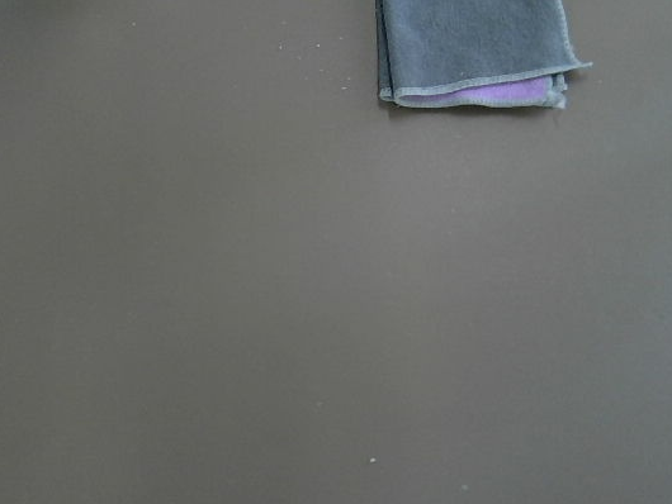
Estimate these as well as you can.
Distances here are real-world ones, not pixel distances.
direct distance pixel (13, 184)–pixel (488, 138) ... 320 millimetres
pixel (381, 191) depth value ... 380 millimetres
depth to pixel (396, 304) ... 355 millimetres
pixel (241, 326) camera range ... 354 millimetres
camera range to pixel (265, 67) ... 414 millimetres
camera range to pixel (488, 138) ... 390 millimetres
